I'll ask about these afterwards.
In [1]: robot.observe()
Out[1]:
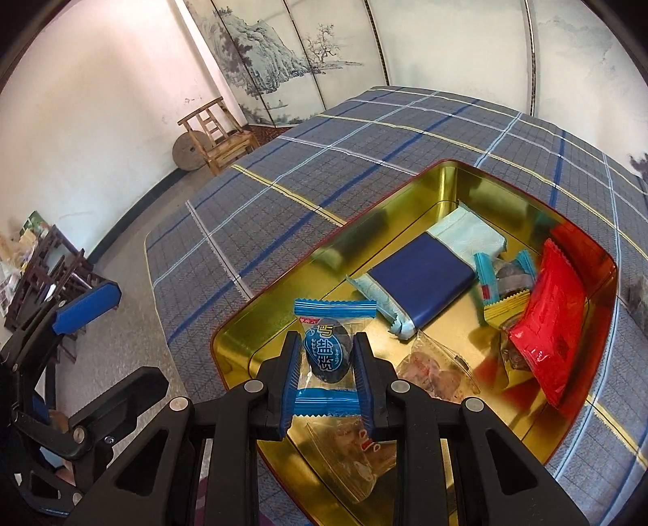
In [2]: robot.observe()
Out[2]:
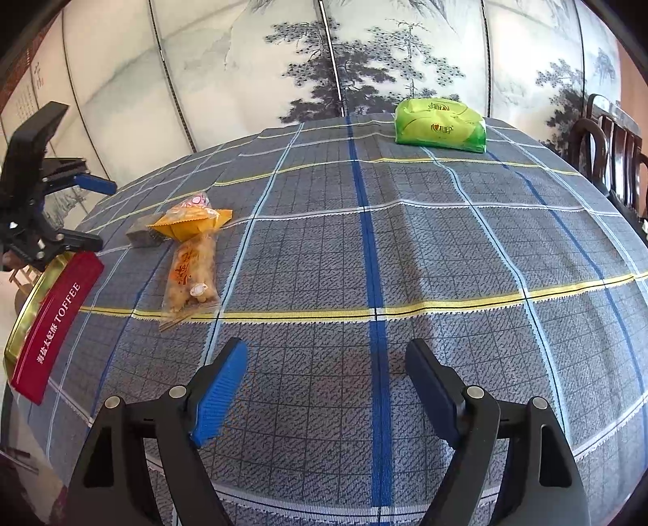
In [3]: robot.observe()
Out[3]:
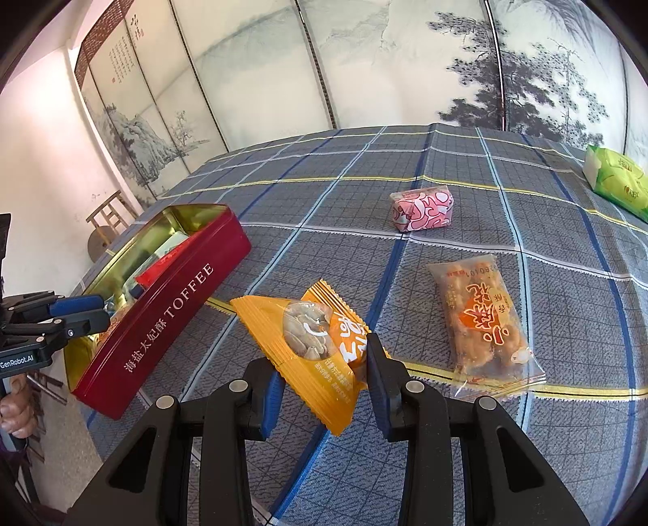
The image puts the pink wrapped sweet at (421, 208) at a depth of 18.4 cm.
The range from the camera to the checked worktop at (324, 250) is 21.5 cm.
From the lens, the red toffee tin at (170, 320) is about 17.9 cm away.
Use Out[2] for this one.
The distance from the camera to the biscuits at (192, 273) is 16.7 cm.
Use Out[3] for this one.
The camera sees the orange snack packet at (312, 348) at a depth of 9.3 cm.
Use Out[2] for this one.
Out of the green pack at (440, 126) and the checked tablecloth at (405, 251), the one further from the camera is the green pack.
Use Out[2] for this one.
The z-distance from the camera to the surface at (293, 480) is 8.6 cm.
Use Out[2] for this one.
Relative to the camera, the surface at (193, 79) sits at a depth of 49.4 cm.
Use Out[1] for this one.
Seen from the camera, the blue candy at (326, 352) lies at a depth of 10.8 cm.
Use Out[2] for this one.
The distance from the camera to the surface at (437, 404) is 7.1 cm.
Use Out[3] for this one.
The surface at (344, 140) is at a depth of 44.4 cm.
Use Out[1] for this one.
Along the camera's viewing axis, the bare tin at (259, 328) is 16.3 cm out.
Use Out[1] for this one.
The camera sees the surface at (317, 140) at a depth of 37.7 cm.
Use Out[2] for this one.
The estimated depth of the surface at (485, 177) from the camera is 22.8 cm.
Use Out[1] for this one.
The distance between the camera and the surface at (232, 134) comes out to 178.0 cm.
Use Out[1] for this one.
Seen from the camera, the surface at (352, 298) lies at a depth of 18.4 cm.
